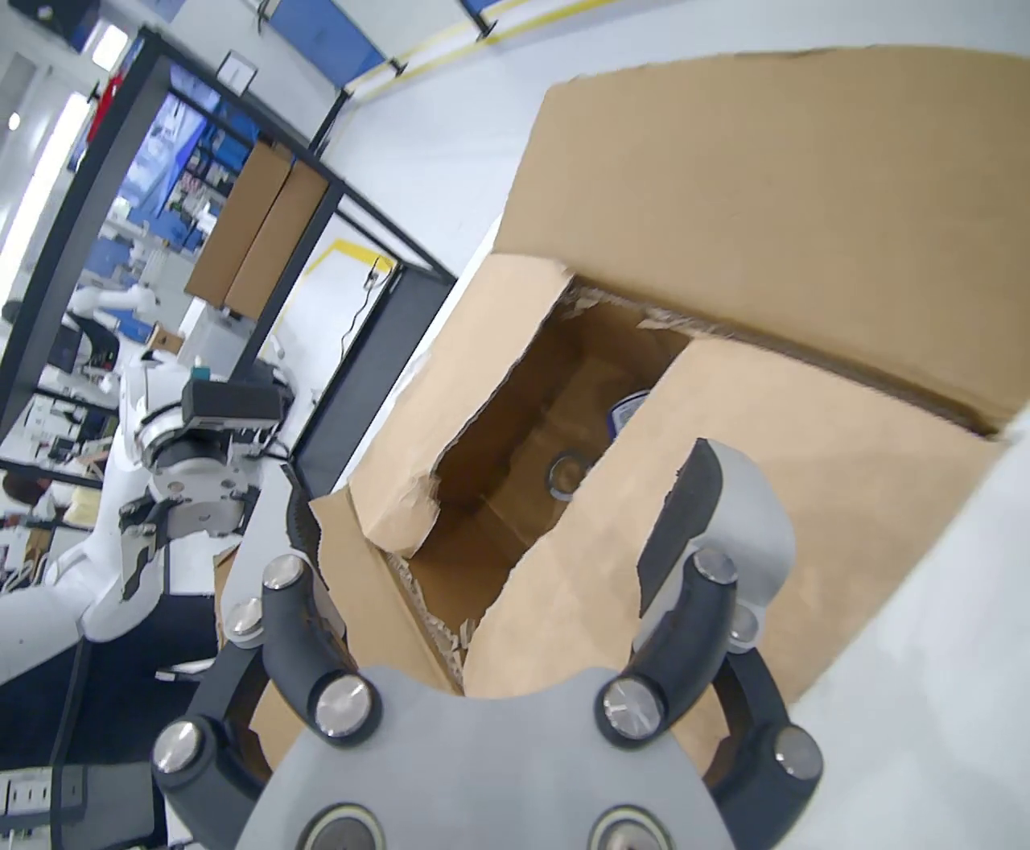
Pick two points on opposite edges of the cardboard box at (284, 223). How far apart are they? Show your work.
Actual size ≈ 30.5 cm
Edge pixels: (238, 313), (313, 170)
Apparent size = √((313 - 238)² + (313 - 170)²) = 161 px
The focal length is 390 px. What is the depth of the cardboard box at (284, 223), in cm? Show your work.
Distance = focal length · actual size / apparent size = 390 · 30.5 / 161 = 73.9 cm
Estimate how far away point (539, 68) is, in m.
1.873
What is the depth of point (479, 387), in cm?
25.3
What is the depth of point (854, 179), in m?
0.141
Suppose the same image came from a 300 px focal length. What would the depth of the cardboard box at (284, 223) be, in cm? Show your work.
Distance = focal length · actual size / apparent size = 300 · 30.5 / 161 = 56.8 cm
